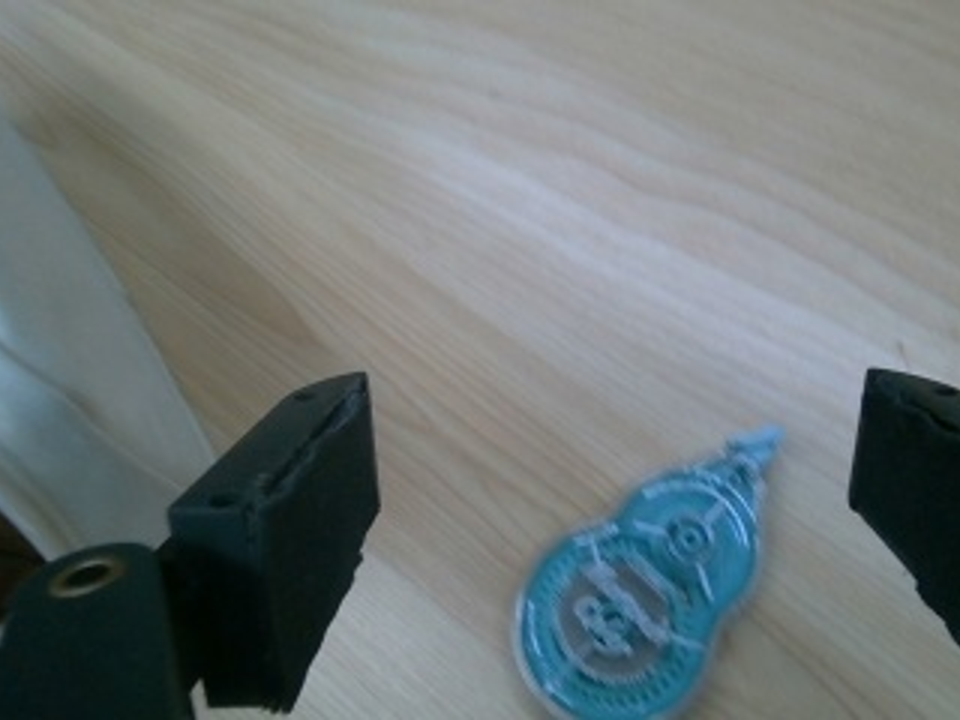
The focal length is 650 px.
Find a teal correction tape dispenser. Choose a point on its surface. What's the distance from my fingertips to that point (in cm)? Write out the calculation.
Where the fingertips would meet: pixel (608, 397), depth ≈ 11.2 cm
Teal correction tape dispenser: pixel (634, 589), depth ≈ 16.2 cm
Ahead = object depth - fingertip depth = 16.2 - 11.2 = 5.0 cm
Right of the fingertips ≈ 1.1 cm
Down from the fingertips ≈ 5.1 cm
Total distance = √(ahead² + right² + down²) = √(5.0² + 1.1² + 5.1²) = 7.2 cm
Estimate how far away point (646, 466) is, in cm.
18.9
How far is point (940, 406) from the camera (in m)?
0.082
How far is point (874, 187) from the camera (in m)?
0.218
